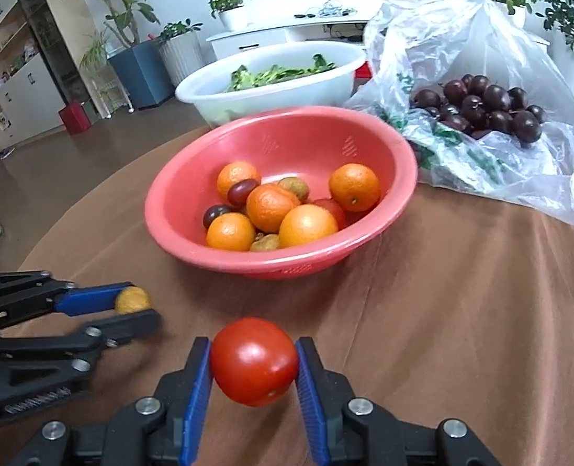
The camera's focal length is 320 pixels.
- Say the depth of the spot at (x=25, y=203).
- That's 168.5 cm.
- the depth at the spot at (x=159, y=117)?
- Somewhere near 202.8 cm.
- The spot at (x=92, y=118) — depth?
- Depth: 254.4 cm.
